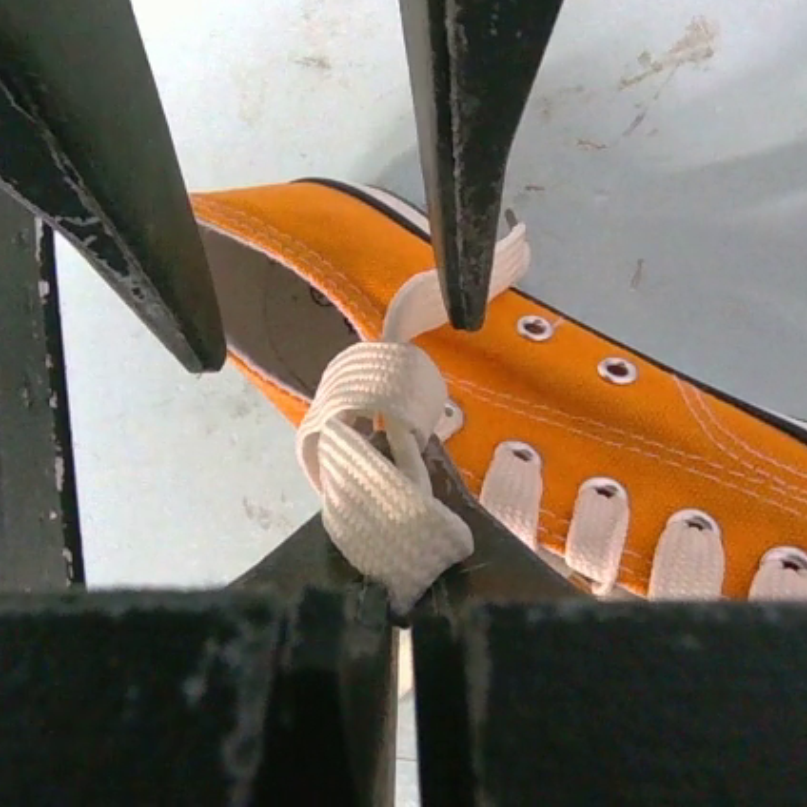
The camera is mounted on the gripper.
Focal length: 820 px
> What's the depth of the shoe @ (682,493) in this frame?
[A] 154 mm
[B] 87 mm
A
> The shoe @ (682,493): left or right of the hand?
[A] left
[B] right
B
